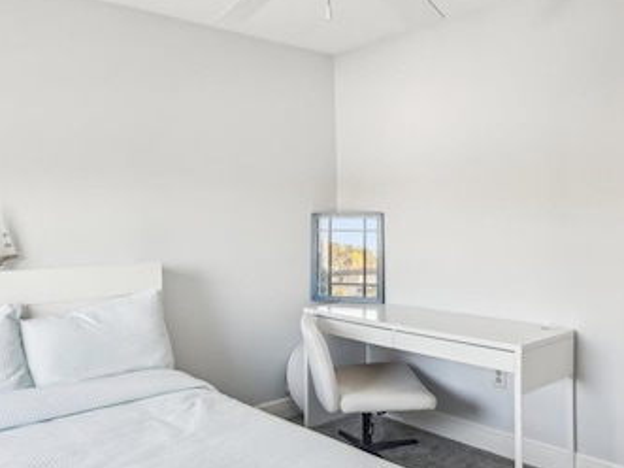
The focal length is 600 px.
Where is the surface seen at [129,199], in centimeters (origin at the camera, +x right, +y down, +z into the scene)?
(-93, -18, 306)

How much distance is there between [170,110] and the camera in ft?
10.5

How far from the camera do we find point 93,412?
220 centimetres

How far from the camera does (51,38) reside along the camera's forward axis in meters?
2.79

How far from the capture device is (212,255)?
3.39m

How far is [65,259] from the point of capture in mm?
2846

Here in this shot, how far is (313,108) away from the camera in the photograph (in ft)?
12.6

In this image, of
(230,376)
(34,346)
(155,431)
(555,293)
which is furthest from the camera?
(230,376)

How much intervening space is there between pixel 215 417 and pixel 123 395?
40 cm

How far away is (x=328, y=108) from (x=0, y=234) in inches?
83.6

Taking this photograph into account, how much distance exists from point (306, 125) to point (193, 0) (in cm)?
114

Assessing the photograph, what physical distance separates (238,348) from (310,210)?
97cm

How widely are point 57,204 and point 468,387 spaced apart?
231 cm

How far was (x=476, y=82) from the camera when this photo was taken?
3164 millimetres

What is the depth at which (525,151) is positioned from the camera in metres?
2.99

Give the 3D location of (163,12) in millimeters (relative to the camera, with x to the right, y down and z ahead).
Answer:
(-775, -1156, 3093)

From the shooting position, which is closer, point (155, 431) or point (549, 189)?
point (155, 431)

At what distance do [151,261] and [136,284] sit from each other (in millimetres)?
201

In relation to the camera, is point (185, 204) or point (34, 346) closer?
point (34, 346)

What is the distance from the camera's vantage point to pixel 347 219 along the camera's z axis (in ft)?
12.4

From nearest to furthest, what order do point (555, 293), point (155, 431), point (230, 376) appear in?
1. point (155, 431)
2. point (555, 293)
3. point (230, 376)

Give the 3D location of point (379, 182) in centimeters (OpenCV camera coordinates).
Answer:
(42, -33, 372)

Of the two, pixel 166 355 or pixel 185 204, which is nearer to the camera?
pixel 166 355
